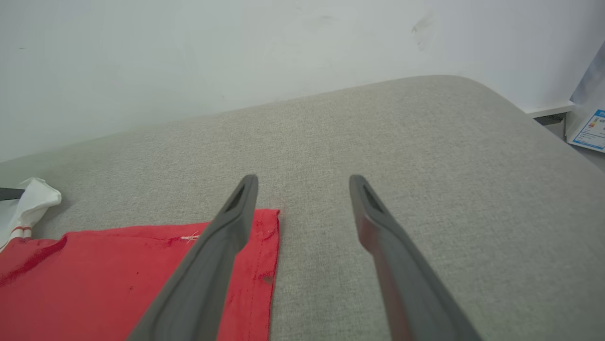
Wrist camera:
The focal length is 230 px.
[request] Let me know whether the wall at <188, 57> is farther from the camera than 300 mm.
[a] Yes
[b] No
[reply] a
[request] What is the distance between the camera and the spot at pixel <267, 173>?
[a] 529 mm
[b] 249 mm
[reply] b
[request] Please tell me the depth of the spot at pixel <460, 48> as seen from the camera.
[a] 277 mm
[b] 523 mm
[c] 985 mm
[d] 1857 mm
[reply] b
